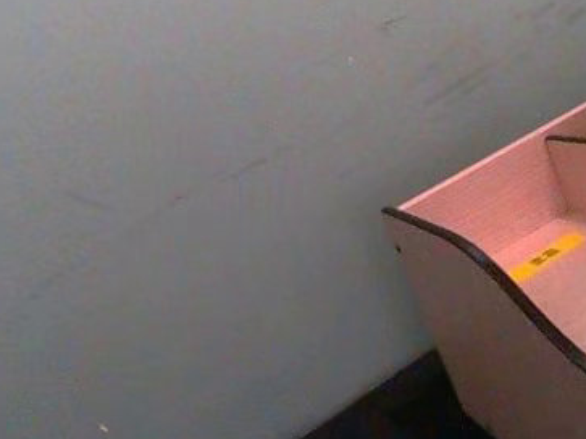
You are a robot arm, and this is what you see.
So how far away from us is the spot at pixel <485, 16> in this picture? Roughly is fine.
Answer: 40 centimetres
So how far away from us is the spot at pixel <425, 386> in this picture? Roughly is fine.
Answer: 44 centimetres
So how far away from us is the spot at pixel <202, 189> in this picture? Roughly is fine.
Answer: 38 centimetres
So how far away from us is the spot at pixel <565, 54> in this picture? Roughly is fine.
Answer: 43 centimetres
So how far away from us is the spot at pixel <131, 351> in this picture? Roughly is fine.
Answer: 40 centimetres
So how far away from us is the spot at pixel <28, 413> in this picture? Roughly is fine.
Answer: 39 centimetres
